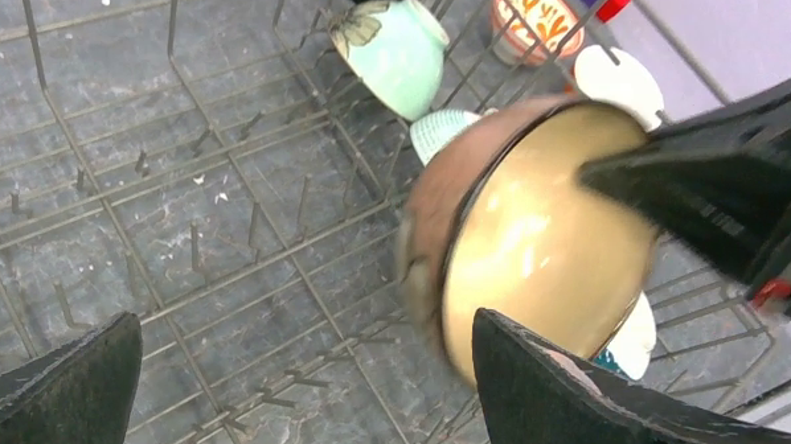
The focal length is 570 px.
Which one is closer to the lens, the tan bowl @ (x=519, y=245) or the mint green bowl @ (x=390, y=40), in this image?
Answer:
the tan bowl
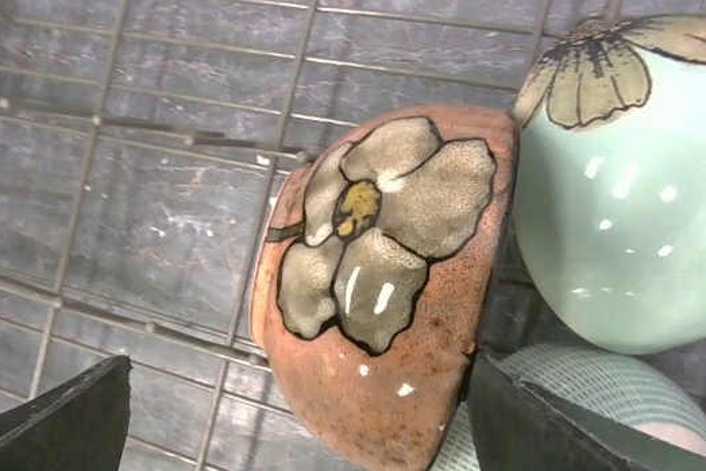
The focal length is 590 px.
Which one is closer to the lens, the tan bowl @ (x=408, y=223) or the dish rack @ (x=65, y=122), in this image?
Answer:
the tan bowl
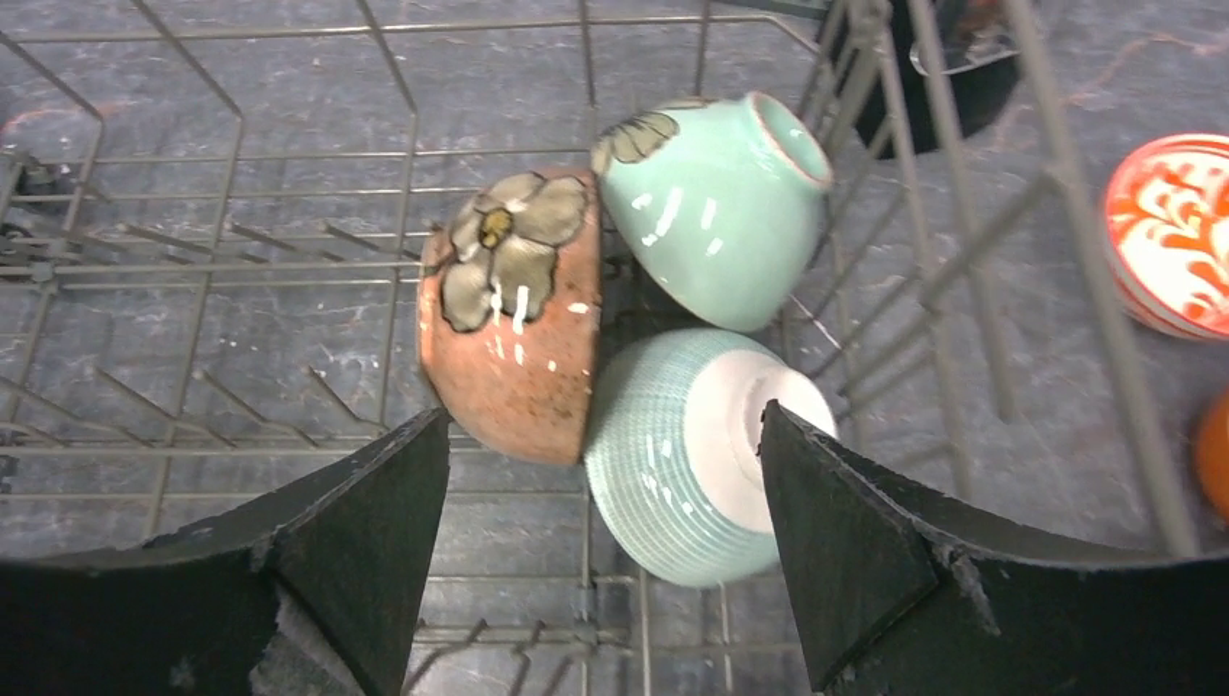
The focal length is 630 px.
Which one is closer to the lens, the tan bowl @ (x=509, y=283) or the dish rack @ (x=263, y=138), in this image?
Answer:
the tan bowl
